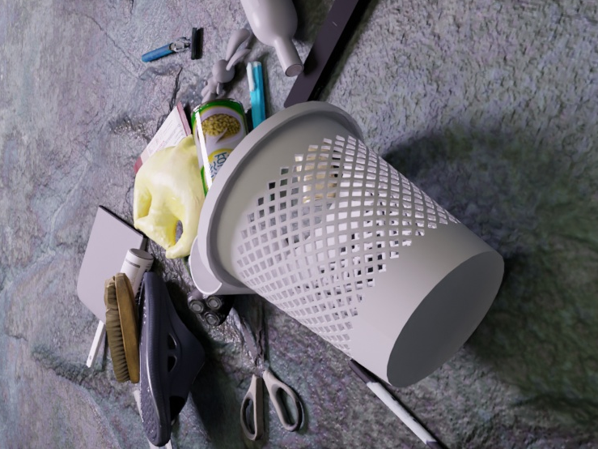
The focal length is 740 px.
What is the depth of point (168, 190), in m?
0.946
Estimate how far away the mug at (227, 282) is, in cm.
86.1
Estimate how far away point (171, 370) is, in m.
0.963
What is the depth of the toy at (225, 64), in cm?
92.2
